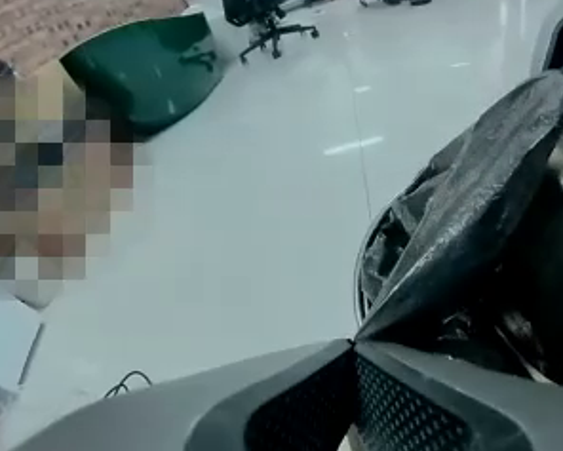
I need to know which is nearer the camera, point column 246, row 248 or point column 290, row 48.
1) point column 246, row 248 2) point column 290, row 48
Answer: 1) point column 246, row 248
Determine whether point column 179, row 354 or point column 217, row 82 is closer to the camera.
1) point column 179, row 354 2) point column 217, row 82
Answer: 1) point column 179, row 354
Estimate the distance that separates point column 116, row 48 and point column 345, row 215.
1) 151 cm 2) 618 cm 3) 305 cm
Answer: 1) 151 cm
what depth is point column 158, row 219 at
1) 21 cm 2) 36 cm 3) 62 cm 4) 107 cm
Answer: 4) 107 cm
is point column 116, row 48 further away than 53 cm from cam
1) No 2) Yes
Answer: 2) Yes
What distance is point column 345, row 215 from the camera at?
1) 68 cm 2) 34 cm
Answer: 1) 68 cm
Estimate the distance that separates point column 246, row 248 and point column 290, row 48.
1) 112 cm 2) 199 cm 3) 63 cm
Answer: 2) 199 cm
